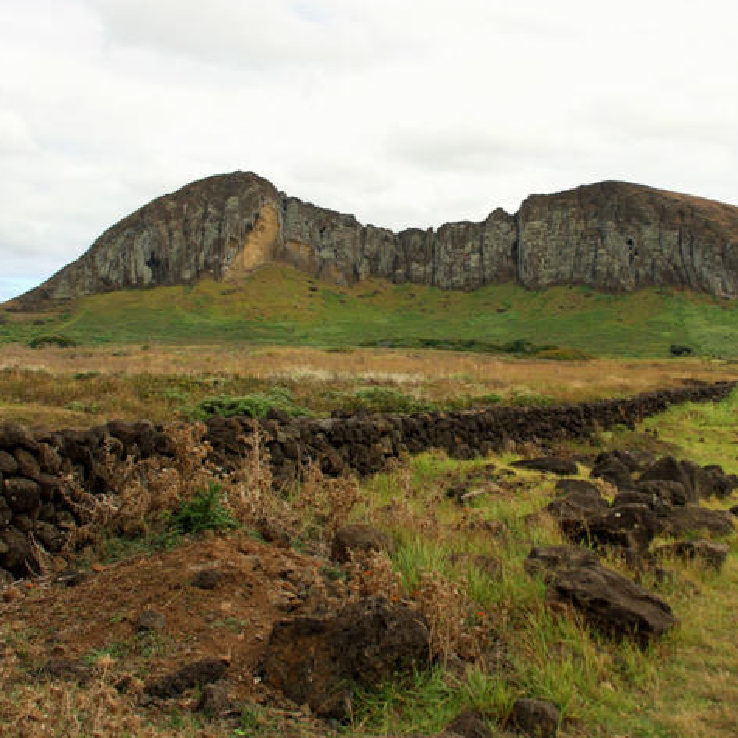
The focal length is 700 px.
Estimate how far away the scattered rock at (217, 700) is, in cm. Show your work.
Endpoints: (198, 700), (237, 700)
Real span ≈ 25.6 cm
Span in pixels = 237 - 198 = 39 px
Distance = focal length * real span / span in pixels = 700 * 25.6 / 39 = 459.5 cm
